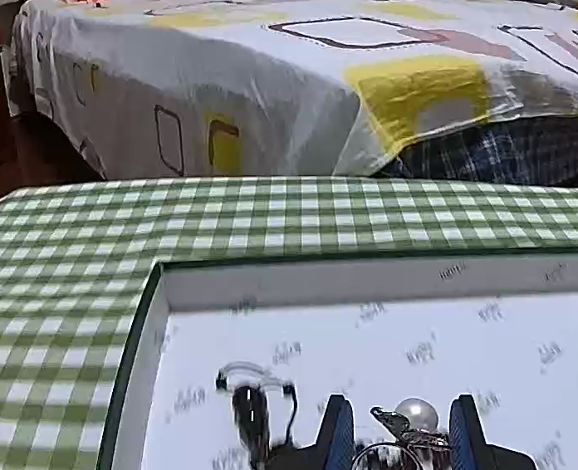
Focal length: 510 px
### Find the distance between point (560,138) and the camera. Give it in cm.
78.1

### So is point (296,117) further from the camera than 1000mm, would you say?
No.

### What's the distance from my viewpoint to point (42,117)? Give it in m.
2.224

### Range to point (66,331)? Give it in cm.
30.1

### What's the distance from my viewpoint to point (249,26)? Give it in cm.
73.7

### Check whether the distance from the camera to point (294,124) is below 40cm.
No.

